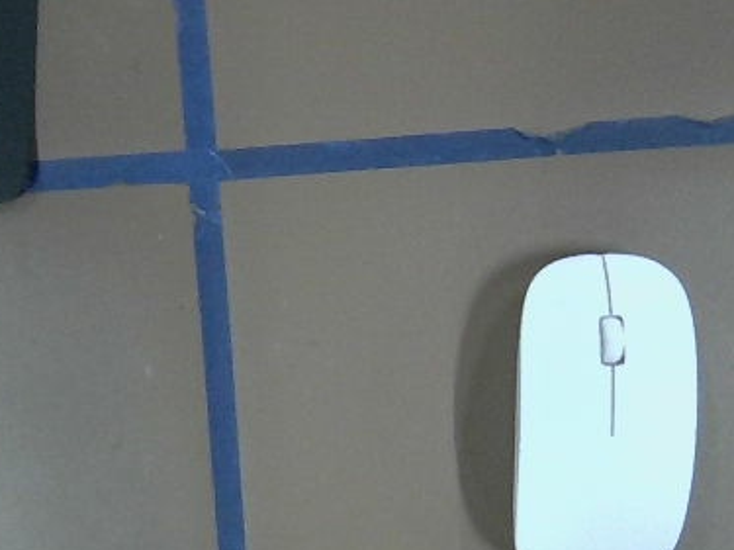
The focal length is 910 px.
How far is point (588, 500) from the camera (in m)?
0.297
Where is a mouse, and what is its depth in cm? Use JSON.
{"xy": [607, 331], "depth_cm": 28.8}
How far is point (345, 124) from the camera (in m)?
0.296
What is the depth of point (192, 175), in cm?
29.8
